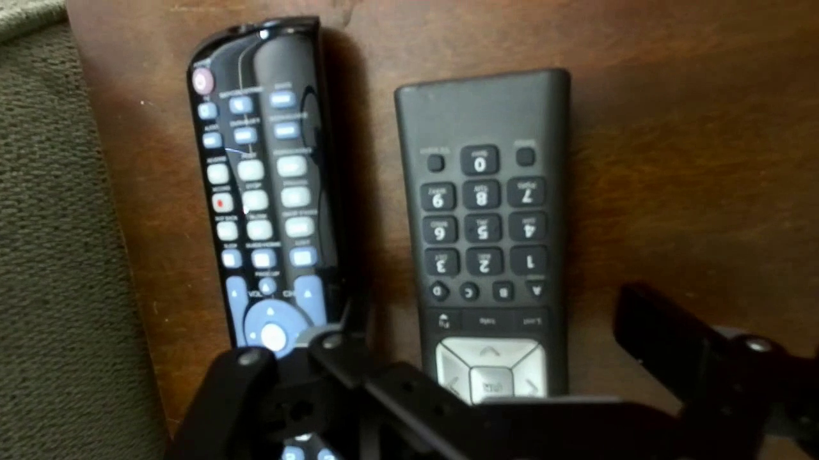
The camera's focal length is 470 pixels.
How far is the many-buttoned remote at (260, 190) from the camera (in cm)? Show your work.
Actual size ≈ 4.5 cm
Opposite edges: (207, 196), (334, 182)
Size in pixels = √((334 - 207)² + (196 - 182)²) = 128 px
Distance = focal length × actual size / size in pixels = 470 × 4.5 / 128 = 16.5 cm
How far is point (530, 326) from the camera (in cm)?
14.9
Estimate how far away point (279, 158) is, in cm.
15.6
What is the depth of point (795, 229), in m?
0.15
